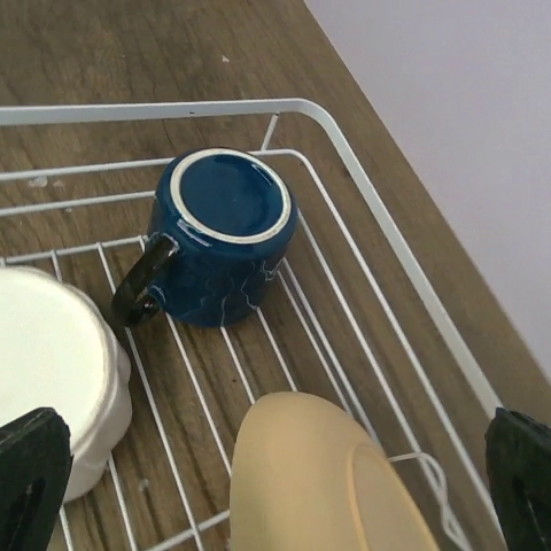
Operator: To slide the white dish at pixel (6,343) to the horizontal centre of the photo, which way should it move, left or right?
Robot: right
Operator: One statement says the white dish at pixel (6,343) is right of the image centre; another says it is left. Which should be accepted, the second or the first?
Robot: the second
